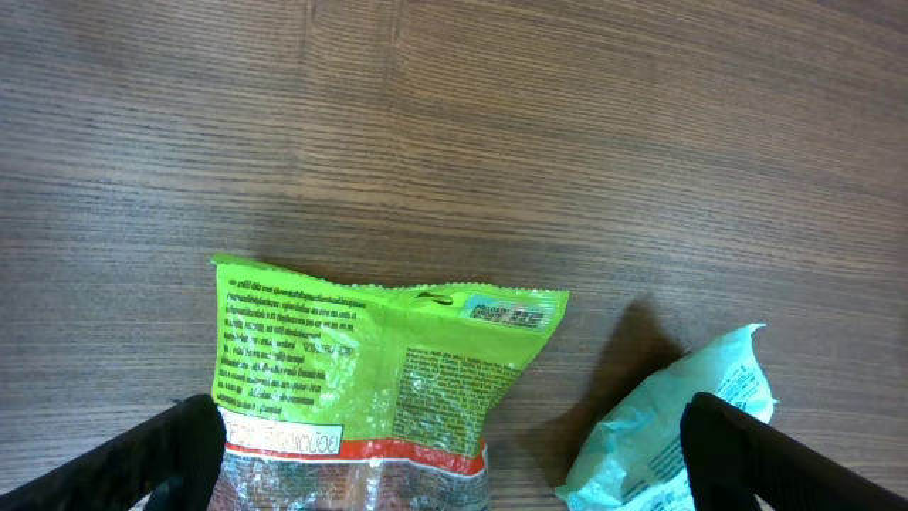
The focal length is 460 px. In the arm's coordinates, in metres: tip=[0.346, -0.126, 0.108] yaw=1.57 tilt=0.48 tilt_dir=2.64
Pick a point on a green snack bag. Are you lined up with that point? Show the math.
Green snack bag: at (366, 371)
Going straight down, the gripper lands at: (396, 332)
Error right in the image ≈ -0.012 m
Error up in the image ≈ -0.014 m
Image right, in the arm's axes = (cos(yaw), sin(yaw)) = (cos(1.57), sin(1.57)) = (0.001, 1.000)
Image up, in the arm's axes = (-sin(yaw), cos(yaw)) = (-1.000, 0.001)
Move = error right · image right + error up · image up = -0.012 · (0.001, 1.000) + (-0.014) · (-1.000, 0.001) = (0.014, -0.012) m
New position = tip + move = (0.346, -0.126) + (0.014, -0.012) = (0.360, -0.138) m
Distance to move = √(0.014² + (-0.012)²) = 0.018 m
Lined up (within 0.02 m)? 0.018 < 0.02, so yes
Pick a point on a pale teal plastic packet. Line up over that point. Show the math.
Pale teal plastic packet: at (629, 474)
Going straight down, the gripper lands at: (396, 332)
Error right in the image ≈ 0.109 m
Error up in the image ≈ -0.071 m
Image right, in the arm's axes = (cos(yaw), sin(yaw)) = (cos(1.57), sin(1.57)) = (0.001, 1.000)
Image up, in the arm's axes = (-sin(yaw), cos(yaw)) = (-1.000, 0.001)
Move = error right · image right + error up · image up = 0.109 · (0.001, 1.000) + (-0.071) · (-1.000, 0.001) = (0.071, 0.109) m
New position = tip + move = (0.346, -0.126) + (0.071, 0.109) = (0.417, -0.017) m
Distance to move = √(0.071² + 0.109²) = 0.130 m
Lined up to begin with (within 0.02 m)? 0.130 ≥ 0.02, so no
